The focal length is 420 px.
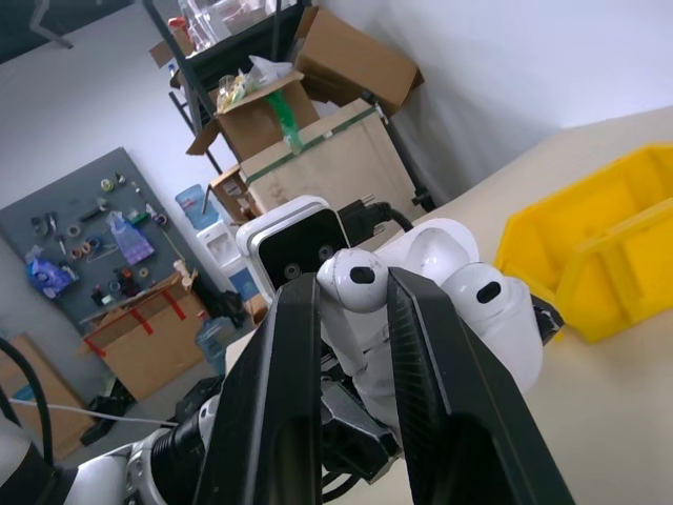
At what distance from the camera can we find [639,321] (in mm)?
303

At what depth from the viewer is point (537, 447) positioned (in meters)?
0.056

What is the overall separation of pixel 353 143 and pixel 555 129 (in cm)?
48.2

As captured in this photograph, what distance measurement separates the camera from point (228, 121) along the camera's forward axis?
40.42 inches

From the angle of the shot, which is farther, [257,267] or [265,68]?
[265,68]

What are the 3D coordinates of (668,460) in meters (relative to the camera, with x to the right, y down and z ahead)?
(0.175, 0.108, 0.212)

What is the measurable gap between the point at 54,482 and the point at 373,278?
29.0cm

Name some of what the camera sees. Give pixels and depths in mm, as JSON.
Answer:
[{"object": "earbud", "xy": [351, 283], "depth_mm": 104}]

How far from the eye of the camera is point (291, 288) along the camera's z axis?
0.279 feet

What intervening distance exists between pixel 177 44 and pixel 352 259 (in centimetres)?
133.6

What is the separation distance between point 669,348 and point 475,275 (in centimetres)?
25.3

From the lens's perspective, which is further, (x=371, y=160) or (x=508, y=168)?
(x=371, y=160)

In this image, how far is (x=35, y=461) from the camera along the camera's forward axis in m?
0.269

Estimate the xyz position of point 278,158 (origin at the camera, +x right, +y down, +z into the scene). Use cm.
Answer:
(-13.1, -23.7, 105.6)

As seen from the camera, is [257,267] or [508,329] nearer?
[508,329]

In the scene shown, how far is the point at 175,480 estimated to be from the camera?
26.5cm

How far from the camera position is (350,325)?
0.111 metres

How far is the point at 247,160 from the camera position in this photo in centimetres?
103.4
